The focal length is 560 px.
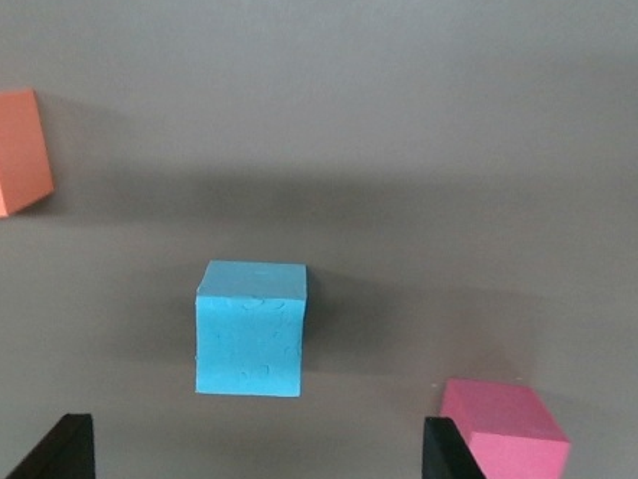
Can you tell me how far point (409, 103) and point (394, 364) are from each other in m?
0.173

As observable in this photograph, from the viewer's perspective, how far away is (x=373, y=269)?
360 mm

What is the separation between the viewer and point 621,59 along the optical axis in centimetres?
32.6

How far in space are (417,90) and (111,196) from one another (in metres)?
0.196

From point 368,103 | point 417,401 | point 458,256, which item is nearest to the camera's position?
point 368,103

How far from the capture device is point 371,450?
0.403 m

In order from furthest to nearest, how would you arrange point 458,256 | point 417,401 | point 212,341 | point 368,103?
point 417,401 > point 458,256 > point 368,103 > point 212,341

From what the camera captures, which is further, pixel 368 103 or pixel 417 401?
pixel 417 401

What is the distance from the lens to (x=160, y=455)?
0.398 metres

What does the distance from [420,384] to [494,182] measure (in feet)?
0.476

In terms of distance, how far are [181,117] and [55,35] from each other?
8.4 centimetres

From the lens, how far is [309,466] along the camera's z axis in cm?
40.5

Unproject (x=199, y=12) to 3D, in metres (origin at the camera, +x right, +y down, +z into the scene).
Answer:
(-0.067, -0.129, 0.309)

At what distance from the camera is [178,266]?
35.5 centimetres

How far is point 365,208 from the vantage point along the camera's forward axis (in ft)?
1.141

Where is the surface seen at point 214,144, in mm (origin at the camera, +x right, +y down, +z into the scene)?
(-63, -57, 332)

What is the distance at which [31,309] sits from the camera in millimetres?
361

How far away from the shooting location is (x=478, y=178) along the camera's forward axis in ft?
1.130

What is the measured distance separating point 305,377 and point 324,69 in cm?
20.2

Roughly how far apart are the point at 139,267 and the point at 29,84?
12.8 centimetres

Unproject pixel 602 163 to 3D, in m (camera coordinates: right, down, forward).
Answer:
(0.172, -0.046, 0.344)

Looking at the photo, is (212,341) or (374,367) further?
(374,367)

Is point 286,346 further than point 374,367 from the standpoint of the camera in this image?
No
